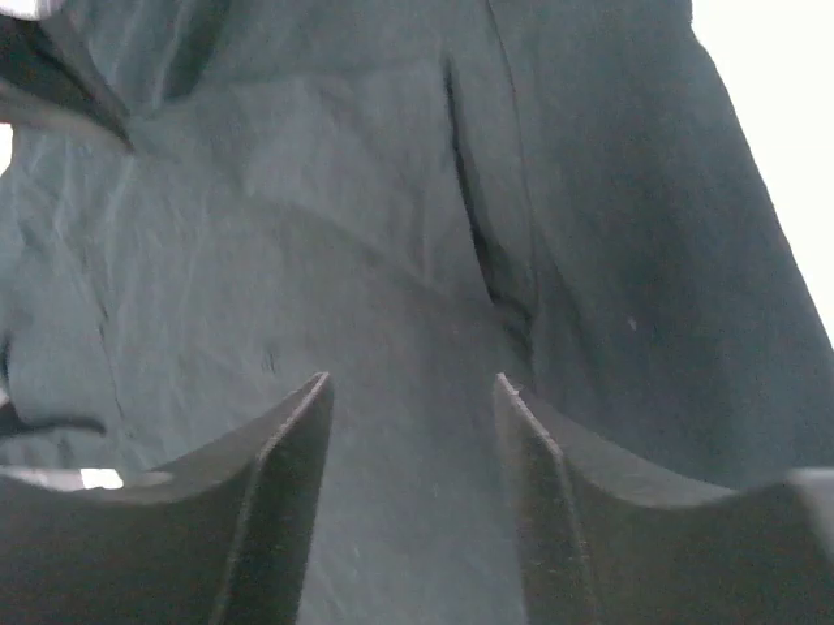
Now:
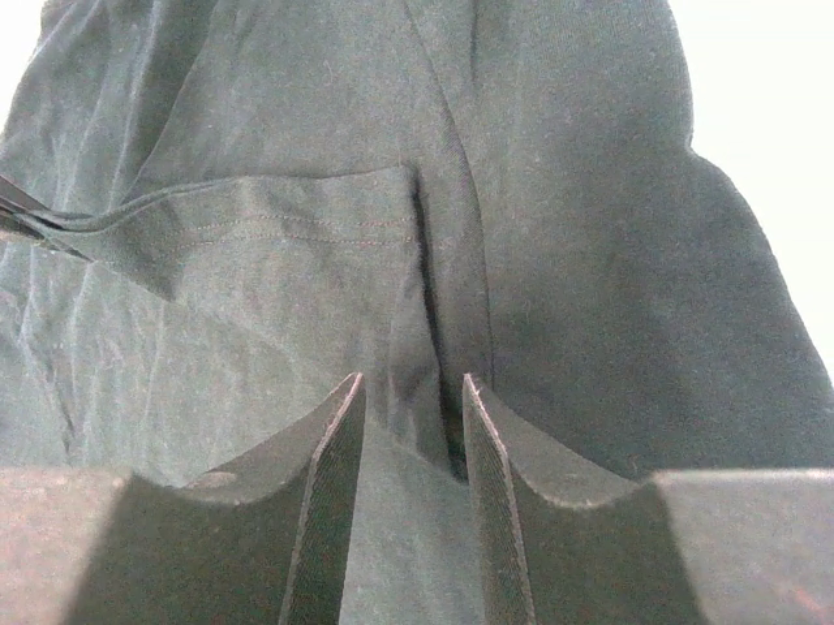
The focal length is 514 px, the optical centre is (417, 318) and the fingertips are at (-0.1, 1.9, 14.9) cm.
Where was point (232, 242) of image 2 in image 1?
[290, 134]
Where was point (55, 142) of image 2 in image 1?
[91, 42]
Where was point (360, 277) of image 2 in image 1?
[398, 155]
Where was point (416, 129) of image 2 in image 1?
[456, 26]
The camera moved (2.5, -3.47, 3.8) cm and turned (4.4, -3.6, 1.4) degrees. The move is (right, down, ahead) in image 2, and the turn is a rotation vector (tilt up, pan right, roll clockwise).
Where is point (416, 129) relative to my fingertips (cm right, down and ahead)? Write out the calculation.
In image 1: (456, 26)
Lens distortion: small
Without the rotation = (456, 26) rotated by (-4.4, 3.6, -1.4) degrees = (480, 73)
Parallax in x = 480 - 416 = 64 px
Pixels from centre = 480 - 417 = 63 px
Depth = (focal length * move right - pixels from centre * move ahead) / parallax = (514 * 2.5 - 63 * 3.8) / 64 = (1285 - 239.4) / 64 = 1045.6 / 64 = 16.3 cm
Right of the camera = (x - centre x) * depth / focal length = (416 - 417) * 16.3 / 514 = 0.0 cm
Down from the camera = (y - centre y) * depth / focal length = (129 - 318) * 16.3 / 514 = -6.0 cm
From the fingertips = (right, down, depth) - fingertips = (0.0, -6.0, 16.3) - (-0.1, 1.9, 14.9) = (0.1, -7.9, 1.4) cm
If I closed now, would that point be between the fingertips? no
